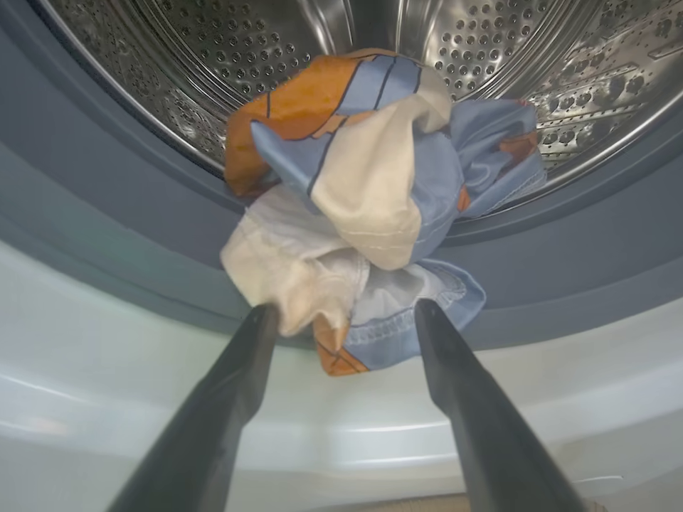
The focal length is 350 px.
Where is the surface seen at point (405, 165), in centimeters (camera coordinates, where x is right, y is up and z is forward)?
(2.2, 3.1, 12.0)

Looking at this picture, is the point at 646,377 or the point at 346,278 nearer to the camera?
the point at 346,278

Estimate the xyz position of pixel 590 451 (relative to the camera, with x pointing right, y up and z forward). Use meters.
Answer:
(0.141, -0.111, 0.184)

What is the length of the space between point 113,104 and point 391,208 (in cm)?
12.1

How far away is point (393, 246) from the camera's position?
4.69 inches

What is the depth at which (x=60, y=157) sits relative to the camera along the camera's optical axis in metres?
0.103

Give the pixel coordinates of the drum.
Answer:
(220,65)

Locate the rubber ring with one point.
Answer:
(79, 214)

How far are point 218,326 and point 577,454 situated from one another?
210 millimetres

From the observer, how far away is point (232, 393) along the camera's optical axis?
0.072m

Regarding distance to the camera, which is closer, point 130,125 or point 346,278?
point 346,278

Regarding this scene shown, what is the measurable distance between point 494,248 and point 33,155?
0.561 feet

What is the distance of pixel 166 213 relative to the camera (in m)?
0.128

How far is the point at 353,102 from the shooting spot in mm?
155

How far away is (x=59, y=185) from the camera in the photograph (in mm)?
96

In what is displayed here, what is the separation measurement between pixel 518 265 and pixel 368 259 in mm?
74

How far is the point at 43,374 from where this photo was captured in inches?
5.77

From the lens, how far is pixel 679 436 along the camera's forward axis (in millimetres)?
175

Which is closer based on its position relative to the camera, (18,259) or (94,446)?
(18,259)
